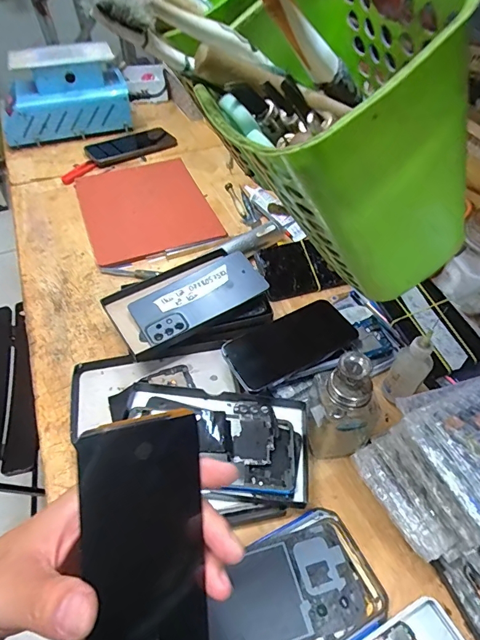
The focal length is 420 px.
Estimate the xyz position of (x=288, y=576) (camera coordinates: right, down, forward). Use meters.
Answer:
(0.039, 0.206, 0.340)

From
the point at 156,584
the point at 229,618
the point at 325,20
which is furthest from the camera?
the point at 229,618

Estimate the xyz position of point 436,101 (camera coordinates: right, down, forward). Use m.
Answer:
(0.062, -0.069, 0.134)

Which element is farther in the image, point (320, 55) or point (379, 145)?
point (320, 55)

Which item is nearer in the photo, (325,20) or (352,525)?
(325,20)

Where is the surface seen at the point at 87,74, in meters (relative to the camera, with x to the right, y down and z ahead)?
(-0.252, -0.406, 0.698)

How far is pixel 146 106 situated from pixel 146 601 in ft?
2.876

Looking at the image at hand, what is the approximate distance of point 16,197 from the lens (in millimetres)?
682

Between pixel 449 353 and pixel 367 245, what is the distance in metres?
0.332

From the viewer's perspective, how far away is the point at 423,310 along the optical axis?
47.9 cm

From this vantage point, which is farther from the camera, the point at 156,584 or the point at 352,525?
the point at 352,525

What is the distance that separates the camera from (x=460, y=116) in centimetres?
14.6

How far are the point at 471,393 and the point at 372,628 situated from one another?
0.641 feet

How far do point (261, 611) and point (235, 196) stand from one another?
56.5 cm

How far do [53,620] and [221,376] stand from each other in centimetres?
31.4

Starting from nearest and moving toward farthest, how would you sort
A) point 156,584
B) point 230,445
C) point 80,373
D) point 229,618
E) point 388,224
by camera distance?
1. point 388,224
2. point 156,584
3. point 229,618
4. point 230,445
5. point 80,373

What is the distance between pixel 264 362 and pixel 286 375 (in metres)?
0.030

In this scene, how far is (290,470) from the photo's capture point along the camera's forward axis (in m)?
0.385

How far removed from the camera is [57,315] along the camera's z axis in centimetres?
53.4

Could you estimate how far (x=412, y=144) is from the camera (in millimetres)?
143

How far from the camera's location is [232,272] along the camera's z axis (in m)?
0.523

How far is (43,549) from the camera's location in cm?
22.3

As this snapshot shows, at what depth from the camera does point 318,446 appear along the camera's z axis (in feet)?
1.357
